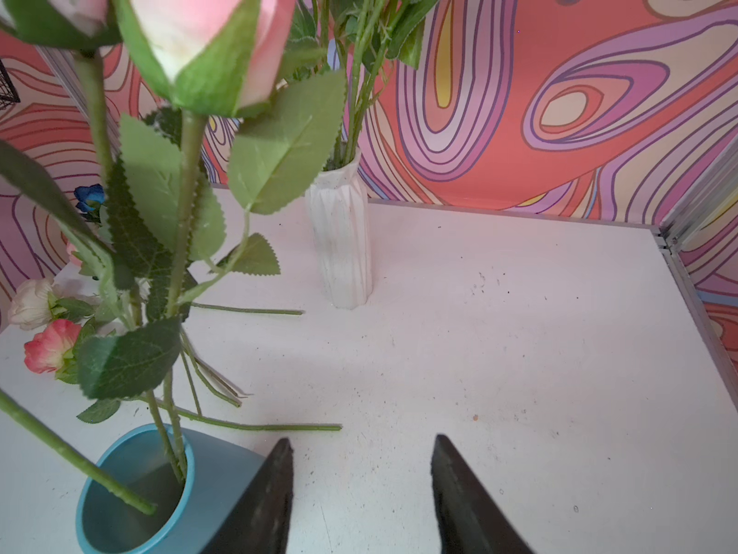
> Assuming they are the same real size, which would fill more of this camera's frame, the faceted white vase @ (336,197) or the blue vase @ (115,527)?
the blue vase
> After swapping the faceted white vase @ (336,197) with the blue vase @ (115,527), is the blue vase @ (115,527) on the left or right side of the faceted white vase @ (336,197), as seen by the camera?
right
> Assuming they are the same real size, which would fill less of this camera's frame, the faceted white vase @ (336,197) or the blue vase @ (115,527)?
the faceted white vase
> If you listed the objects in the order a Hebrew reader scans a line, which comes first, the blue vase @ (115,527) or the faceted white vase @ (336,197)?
the faceted white vase
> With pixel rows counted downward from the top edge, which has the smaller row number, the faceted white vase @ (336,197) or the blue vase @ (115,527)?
the faceted white vase
